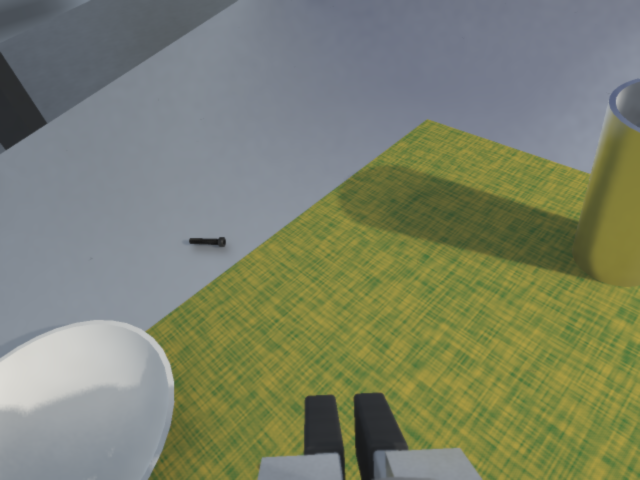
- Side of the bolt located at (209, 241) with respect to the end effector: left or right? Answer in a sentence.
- Horizontally, the bolt located at (209, 241) is offset from the gripper to the left.
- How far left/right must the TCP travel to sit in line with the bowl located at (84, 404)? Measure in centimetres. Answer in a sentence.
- Relative to the jaws, the side-to-side position of the bowl located at (84, 404) is 14.1 centimeters to the left.
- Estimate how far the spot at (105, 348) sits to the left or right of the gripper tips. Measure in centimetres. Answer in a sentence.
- The off-center distance of the spot at (105, 348) from the gripper centerline is 13.5 centimeters to the left.
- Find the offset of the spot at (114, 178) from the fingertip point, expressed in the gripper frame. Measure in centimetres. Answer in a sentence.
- The end effector reaches the spot at (114, 178) with its fingertips after moving 20.0 centimeters to the left, 11.6 centimeters up and 28.6 centimeters forward.
